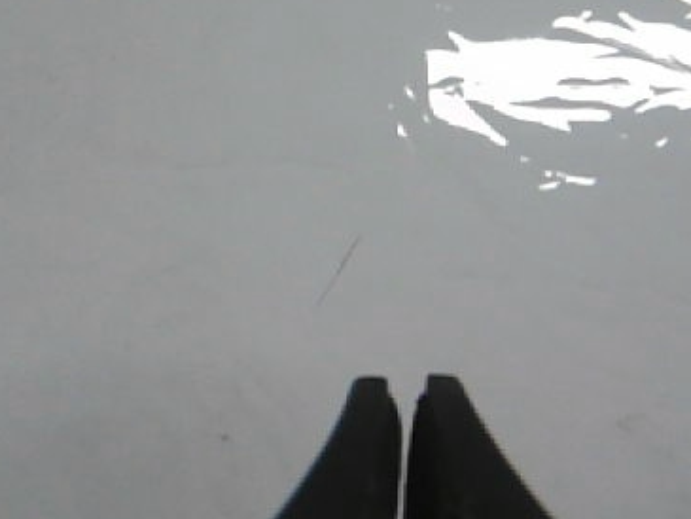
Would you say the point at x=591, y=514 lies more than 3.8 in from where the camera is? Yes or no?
Yes.
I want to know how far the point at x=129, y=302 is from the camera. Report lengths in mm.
199 mm.
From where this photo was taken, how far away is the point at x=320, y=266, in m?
0.199 m.
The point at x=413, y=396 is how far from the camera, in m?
0.106 m.
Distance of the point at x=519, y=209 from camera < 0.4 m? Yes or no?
Yes.
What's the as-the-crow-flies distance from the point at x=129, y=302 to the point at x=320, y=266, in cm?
4.0 cm.
